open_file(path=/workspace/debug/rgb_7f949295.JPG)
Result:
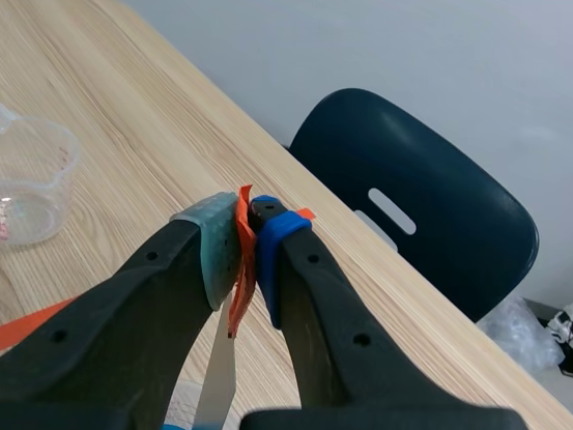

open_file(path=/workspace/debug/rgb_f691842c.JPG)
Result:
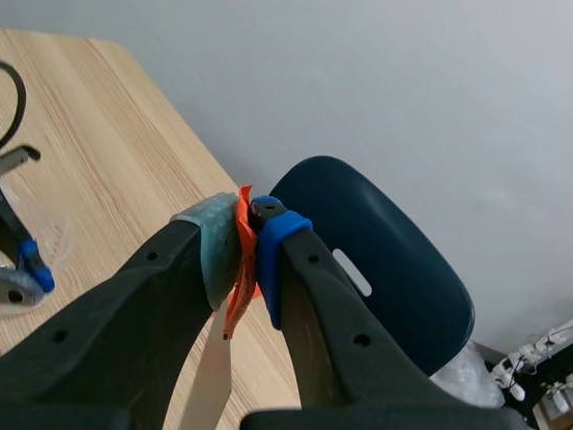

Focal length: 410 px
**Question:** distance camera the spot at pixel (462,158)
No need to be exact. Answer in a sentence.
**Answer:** The camera sees the spot at pixel (462,158) at a depth of 117 cm.

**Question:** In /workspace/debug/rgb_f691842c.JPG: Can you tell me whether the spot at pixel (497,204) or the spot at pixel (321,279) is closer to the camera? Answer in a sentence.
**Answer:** Weighing the spot at pixel (497,204) against the spot at pixel (321,279) for camera distance, the nearer is the spot at pixel (321,279).

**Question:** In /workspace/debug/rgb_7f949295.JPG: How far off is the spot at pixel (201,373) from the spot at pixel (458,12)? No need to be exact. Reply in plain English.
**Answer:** Straight-line distance, the spot at pixel (458,12) to the spot at pixel (201,373): 100 cm.

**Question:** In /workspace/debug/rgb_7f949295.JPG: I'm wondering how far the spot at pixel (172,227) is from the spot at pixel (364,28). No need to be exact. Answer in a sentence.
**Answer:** The spot at pixel (172,227) lies at a distance from the spot at pixel (364,28) of about 103 cm.

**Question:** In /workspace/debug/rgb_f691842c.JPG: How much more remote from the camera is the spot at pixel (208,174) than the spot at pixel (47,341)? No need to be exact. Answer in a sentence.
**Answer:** Compared with the spot at pixel (47,341), the spot at pixel (208,174) is farther from the lens by 63 cm.

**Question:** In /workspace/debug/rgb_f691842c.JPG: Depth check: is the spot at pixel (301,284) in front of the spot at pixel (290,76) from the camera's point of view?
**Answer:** yes

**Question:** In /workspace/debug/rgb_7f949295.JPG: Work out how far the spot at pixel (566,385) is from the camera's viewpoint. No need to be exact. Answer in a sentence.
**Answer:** Relative to the camera, the spot at pixel (566,385) sits at a depth of 150 cm.

